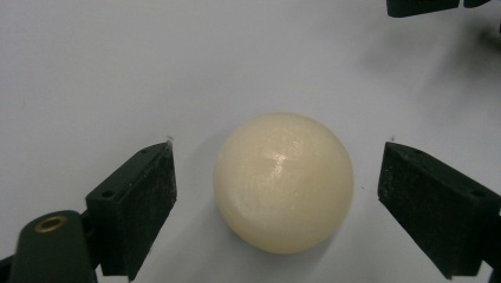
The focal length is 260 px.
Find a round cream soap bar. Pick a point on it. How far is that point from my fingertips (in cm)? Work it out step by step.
Where the fingertips would meet: at (272, 158), depth ≈ 11.4 cm
Round cream soap bar: at (284, 171), depth ≈ 11.4 cm
Ahead = object depth - fingertip depth = 11.4 - 11.4 = 0.0 cm
Right of the fingertips ≈ 0.5 cm
Down from the fingertips ≈ 0.6 cm
Straight-line distance = √(ahead² + right² + down²) = √(0.0² + 0.5² + 0.6²) = 0.8 cm
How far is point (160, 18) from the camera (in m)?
0.214
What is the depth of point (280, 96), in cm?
17.7
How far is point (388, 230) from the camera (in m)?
0.136
